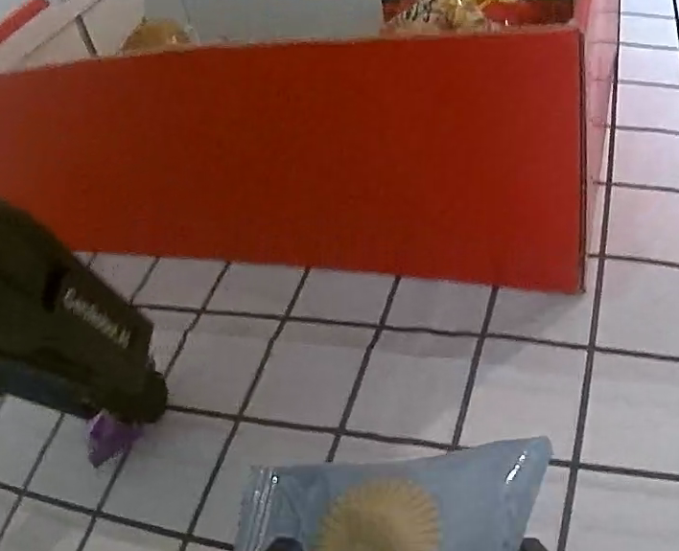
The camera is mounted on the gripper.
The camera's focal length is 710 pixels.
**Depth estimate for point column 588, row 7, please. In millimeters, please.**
~195 millimeters.

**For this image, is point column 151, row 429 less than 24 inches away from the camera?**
Yes.

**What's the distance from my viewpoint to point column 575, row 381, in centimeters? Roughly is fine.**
~23 centimeters.

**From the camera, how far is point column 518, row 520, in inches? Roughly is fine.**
~5 inches.

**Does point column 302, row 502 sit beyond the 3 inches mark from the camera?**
Yes.

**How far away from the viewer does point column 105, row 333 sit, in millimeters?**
~157 millimeters.

